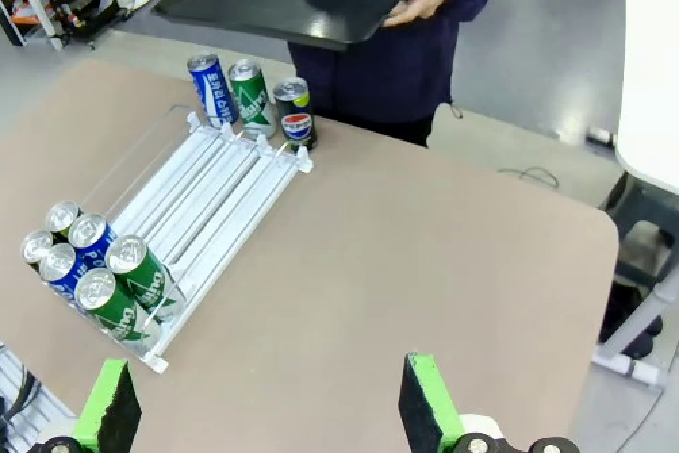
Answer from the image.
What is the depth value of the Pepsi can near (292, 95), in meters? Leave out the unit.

0.686

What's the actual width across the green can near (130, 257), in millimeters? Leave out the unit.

52

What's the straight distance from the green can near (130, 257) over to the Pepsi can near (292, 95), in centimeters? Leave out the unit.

32.4

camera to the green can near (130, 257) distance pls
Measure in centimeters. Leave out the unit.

53.4

